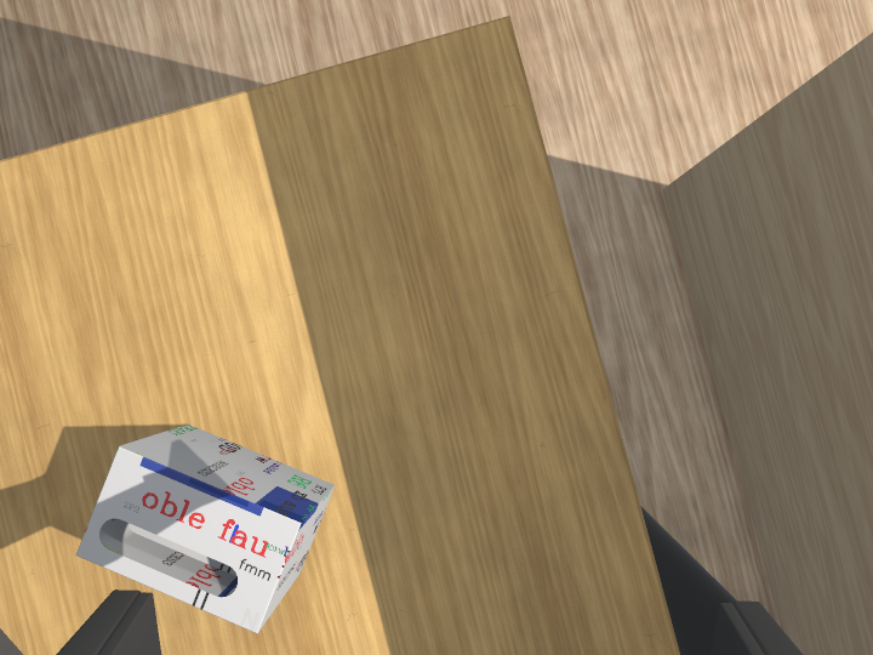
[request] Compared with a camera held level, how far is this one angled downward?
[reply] roughly 87 deg
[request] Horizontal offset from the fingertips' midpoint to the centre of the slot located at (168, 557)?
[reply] roughly 12 centimetres
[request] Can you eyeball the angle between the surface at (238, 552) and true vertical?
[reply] roughly 90 deg
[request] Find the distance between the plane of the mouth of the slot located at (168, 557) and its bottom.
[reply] roughly 2 centimetres
